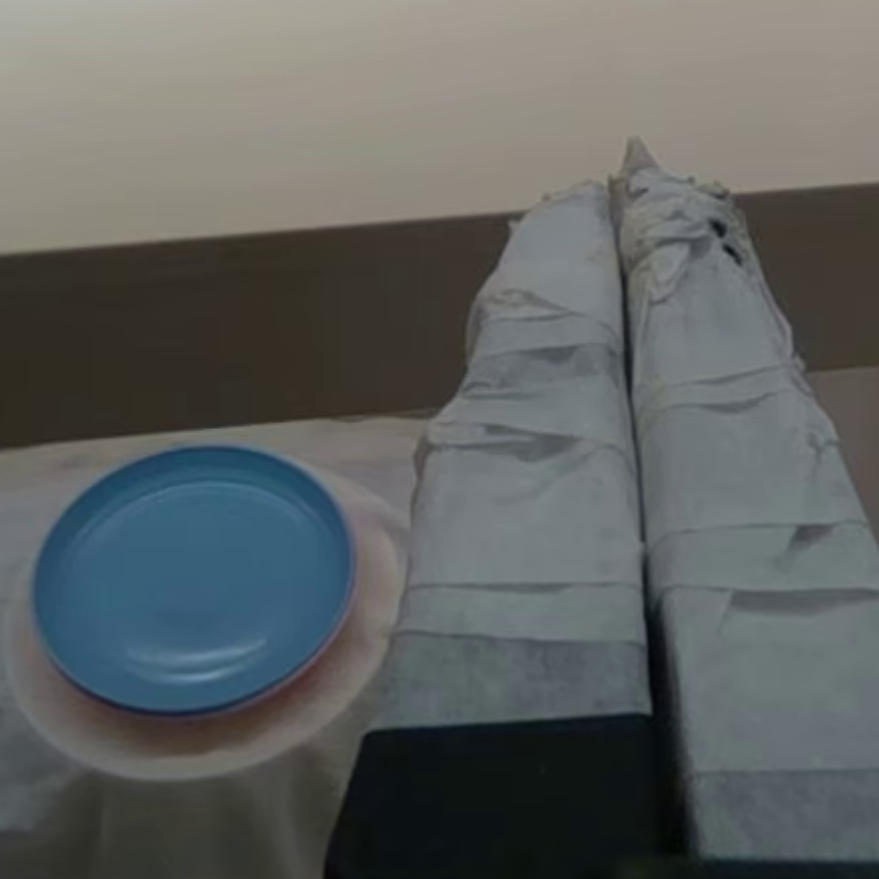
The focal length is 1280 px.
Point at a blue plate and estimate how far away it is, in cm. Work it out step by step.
Pixel: (192, 590)
Endpoints: (39, 632), (348, 529)
Span in the image = √((348 - 39)² + (632 - 529)²) = 326 px
Real span ≈ 18.7 cm
Depth = focal length · real span / span in the image = 1280 · 18.7 / 326 = 73.4 cm
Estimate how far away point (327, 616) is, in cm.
74.8
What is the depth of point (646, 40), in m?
0.488
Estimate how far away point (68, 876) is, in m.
0.695
